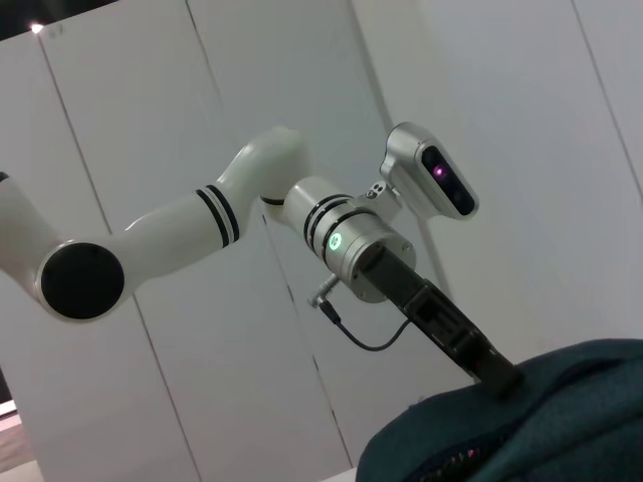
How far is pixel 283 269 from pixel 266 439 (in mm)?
430

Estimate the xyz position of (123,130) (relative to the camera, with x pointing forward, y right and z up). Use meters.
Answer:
(1.485, -0.498, 0.274)

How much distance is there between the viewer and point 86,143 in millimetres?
1483

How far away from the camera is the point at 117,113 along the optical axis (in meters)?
1.48

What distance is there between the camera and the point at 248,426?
1531mm

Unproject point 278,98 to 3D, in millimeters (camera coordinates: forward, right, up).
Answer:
(1497, -122, 354)

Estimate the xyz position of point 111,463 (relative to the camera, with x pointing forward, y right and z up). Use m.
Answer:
(1.509, -0.534, -0.542)

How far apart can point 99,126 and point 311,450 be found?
95.8cm

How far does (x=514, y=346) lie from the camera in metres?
1.29

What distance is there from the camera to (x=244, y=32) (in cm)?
148.1

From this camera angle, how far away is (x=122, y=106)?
1482 millimetres

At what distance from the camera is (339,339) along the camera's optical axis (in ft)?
5.01

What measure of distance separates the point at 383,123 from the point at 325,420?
0.76 m

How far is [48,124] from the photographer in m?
1.48

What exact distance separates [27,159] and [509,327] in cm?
118.4

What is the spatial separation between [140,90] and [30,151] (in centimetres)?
29.9

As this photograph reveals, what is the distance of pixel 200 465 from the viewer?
1.53m

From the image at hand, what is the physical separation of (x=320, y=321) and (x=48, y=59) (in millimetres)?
912
